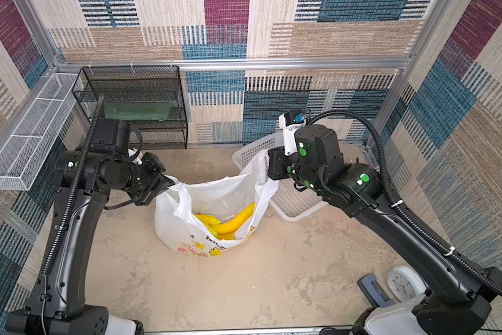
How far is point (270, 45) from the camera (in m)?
0.94
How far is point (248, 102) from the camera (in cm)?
112.0
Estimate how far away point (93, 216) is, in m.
0.44
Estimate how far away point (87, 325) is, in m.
0.41
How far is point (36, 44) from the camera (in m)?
0.87
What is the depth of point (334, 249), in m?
0.94
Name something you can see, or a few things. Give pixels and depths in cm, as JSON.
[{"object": "white wire mesh basket", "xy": [15, 167], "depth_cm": 71.3}]
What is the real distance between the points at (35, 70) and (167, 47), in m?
0.41
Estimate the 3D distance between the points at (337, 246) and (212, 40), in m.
0.79
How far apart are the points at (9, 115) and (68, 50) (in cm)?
30.6
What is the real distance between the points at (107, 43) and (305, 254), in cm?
93.9
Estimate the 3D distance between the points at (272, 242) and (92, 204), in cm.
65.9
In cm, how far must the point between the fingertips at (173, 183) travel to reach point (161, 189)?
6.5
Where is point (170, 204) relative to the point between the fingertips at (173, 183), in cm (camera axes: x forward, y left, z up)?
4.5, 1.6, -5.6
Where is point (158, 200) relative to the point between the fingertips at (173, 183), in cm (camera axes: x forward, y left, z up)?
4.8, 4.7, -4.6
